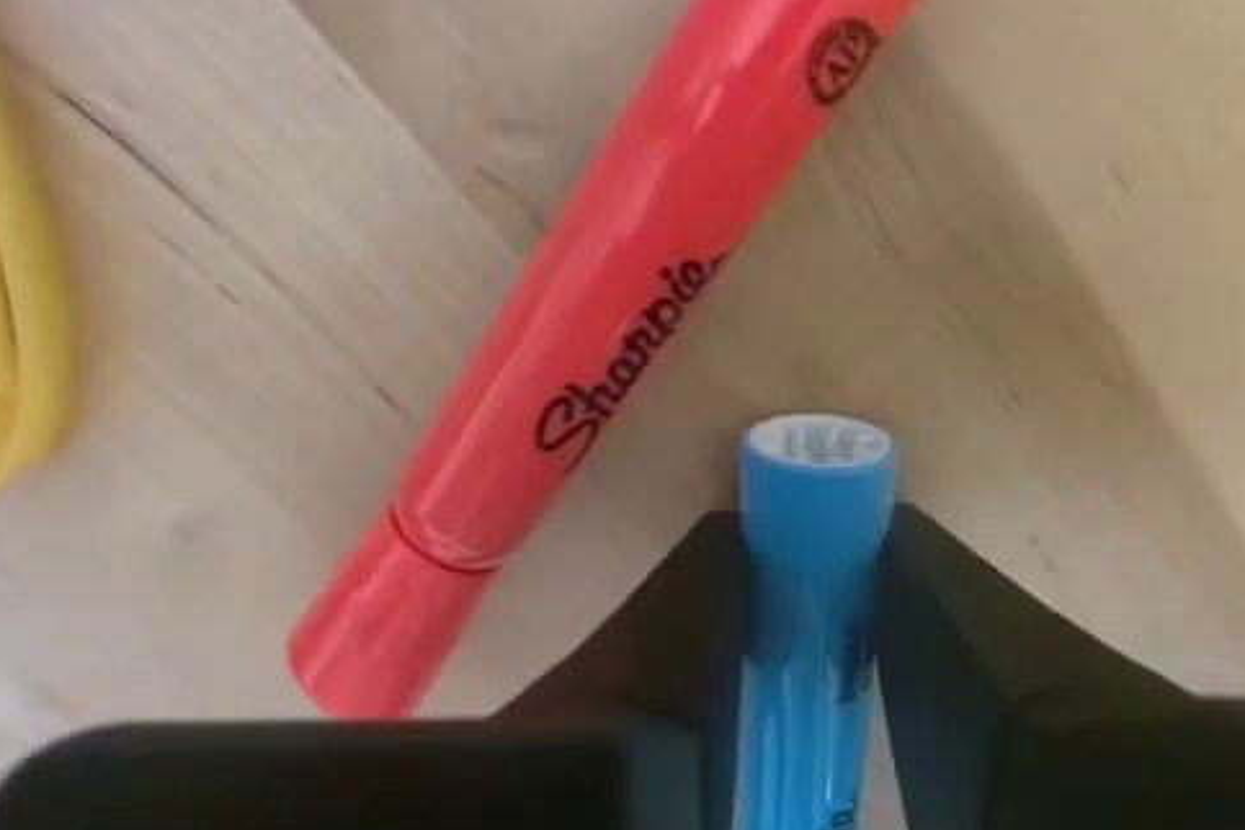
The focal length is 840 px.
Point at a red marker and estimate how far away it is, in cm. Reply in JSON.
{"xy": [800, 1], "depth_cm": 7.5}
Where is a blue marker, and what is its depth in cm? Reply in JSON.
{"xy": [818, 460], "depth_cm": 9.6}
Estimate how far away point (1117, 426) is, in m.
0.11
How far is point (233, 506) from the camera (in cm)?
10.9
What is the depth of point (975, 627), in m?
0.07
